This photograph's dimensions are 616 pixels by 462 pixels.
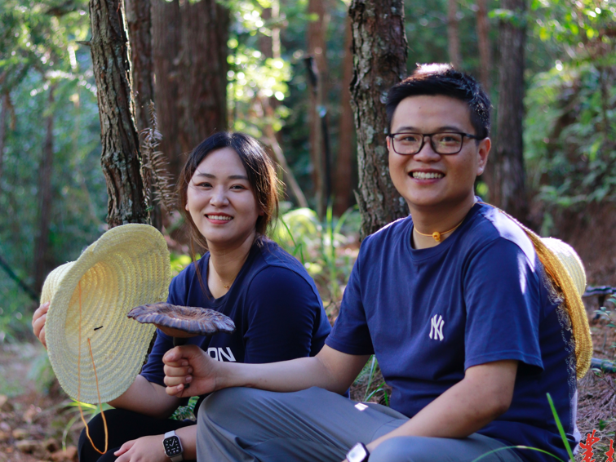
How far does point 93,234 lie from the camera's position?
1117 centimetres

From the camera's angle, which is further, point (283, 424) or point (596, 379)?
point (596, 379)

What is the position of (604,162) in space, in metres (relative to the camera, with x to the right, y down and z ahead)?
(2.94, -0.68, 6.06)

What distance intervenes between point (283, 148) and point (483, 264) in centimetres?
1286

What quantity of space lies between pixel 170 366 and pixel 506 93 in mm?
5775

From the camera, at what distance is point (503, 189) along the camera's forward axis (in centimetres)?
645

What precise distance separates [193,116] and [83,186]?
438 centimetres

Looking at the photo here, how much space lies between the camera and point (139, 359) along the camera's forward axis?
7.36ft

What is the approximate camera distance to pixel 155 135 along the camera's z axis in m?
2.73

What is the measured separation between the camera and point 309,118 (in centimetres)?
1331

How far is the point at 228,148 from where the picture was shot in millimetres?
2321

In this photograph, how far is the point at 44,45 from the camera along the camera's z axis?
4981 millimetres

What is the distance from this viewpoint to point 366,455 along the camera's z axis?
5.30ft

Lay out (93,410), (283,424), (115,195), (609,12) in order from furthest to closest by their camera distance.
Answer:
(609,12) > (93,410) > (115,195) > (283,424)

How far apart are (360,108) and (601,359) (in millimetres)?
1655

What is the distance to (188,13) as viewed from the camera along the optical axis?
566 centimetres

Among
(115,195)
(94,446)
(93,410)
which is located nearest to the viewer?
(94,446)

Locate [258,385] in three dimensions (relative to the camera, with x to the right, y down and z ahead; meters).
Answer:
(-0.17, 0.52, 2.03)

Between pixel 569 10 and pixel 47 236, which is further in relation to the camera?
pixel 47 236

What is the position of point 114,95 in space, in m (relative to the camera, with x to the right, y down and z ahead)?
(-0.83, -0.58, 2.59)

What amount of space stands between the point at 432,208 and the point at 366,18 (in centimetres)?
157

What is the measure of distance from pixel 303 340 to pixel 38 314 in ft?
3.07
